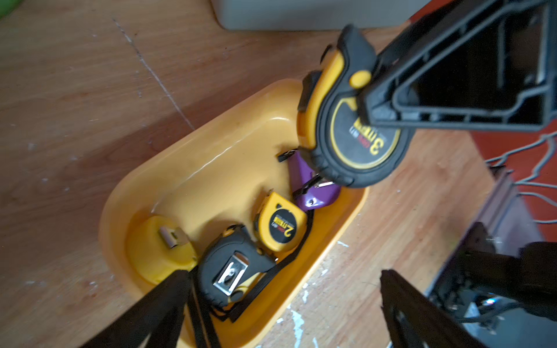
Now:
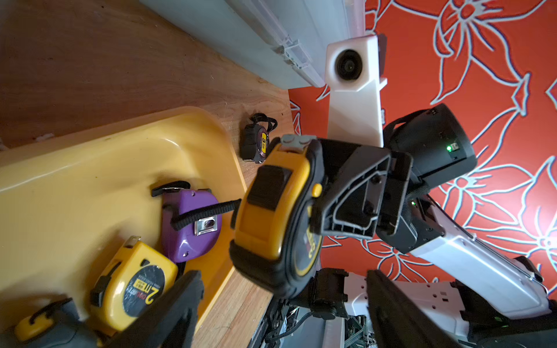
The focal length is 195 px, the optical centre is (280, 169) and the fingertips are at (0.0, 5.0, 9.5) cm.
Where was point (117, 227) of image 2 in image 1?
[261, 184]
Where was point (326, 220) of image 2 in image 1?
[384, 108]
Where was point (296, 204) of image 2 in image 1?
[325, 97]
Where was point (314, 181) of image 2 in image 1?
[352, 71]
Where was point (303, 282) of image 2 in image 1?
[364, 175]
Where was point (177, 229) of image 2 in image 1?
[302, 183]
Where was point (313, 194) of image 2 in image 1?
[351, 84]
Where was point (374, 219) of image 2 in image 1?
[537, 93]
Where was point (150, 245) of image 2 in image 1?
[282, 195]
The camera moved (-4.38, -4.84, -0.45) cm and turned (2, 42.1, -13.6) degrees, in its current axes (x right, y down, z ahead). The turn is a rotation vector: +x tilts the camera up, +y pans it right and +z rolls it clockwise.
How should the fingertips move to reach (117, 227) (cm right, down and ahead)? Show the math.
In image 1: (261, 184)
Lens distortion: small
With the camera's turn undone = (261, 184) rotated by (-2, -42.1, 13.6) degrees = (61, 169)
Parallax in y = 169 - 227 = -58 px
Pixels from centre = 169 - 169 = 0 px
Depth = (focal length · move down - pixels from centre · move ahead) / parallax = (195 · (-4.84) - 0 · (-0.45)) / (-58) = (-943.8 - 0) / (-58) = -943.8 / (-58) = 16.3 cm
Right of the camera ≈ -13.7 cm
Down from the camera ≈ 4.5 cm
Offset = (right, down, depth) - fingertips = (-13.7, 4.5, 16.3) - (0.0, 5.0, 9.5) = (-13.7, -0.5, 6.8) cm
If I closed now, would that point be between the fingertips? no
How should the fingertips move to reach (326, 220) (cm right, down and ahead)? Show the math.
In image 1: (384, 108)
Lens distortion: small
With the camera's turn undone = (384, 108) rotated by (-2, -42.1, 13.6) degrees = (242, 128)
Parallax in y = 128 - 220 = -92 px
Pixels from centre = 128 - 169 = -41 px
Depth = (focal length · move down - pixels from centre · move ahead) / parallax = (195 · (-4.84) - (-41) · (-0.45)) / (-92) = (-943.8 - 18.45) / (-92) = -962.25 / (-92) = 10.5 cm
Right of the camera = (x - centre x) · depth / focal length = (326 - 280) · 10.5 / 195 = 2.5 cm
Down from the camera = (y - centre y) · depth / focal length = (220 - 169) · 10.5 / 195 = 2.7 cm
Offset = (right, down, depth) - fingertips = (2.5, 2.7, 10.5) - (0.0, 5.0, 9.5) = (2.5, -2.3, 1.0) cm
If I closed now, would that point be between the fingertips? no
